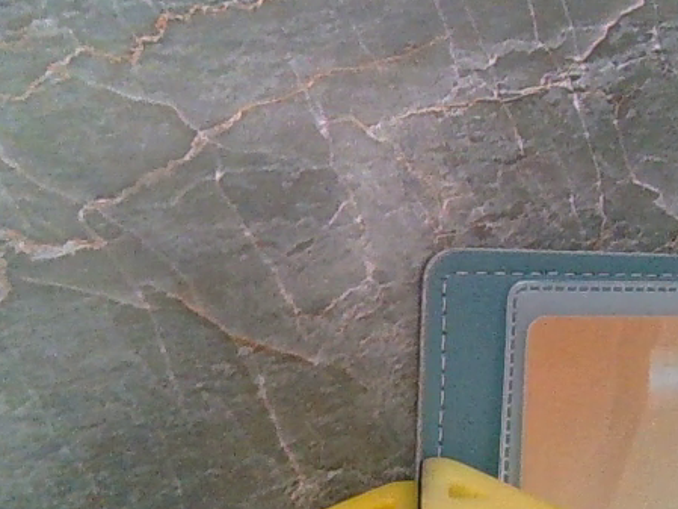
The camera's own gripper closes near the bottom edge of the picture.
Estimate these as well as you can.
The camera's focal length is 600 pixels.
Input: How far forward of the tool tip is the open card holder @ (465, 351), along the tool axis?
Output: approx. 0.012 meters
